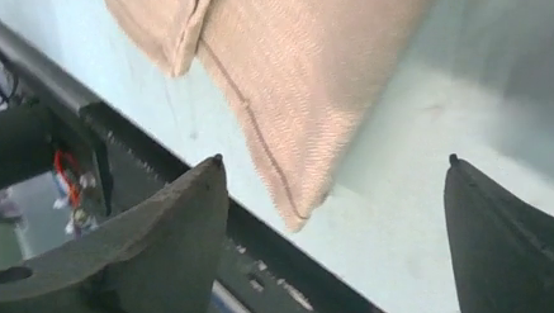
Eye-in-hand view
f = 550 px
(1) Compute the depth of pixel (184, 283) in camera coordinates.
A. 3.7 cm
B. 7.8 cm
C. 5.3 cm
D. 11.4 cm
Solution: D
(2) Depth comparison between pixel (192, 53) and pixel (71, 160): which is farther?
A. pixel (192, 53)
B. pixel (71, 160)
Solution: B
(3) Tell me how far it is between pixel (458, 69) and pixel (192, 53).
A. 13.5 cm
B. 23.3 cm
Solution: A
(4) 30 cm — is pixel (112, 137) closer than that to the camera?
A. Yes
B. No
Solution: B
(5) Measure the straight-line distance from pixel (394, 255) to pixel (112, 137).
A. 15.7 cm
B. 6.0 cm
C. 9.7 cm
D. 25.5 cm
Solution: D
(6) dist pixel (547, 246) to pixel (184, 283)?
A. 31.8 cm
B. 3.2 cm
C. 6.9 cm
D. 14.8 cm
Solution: C
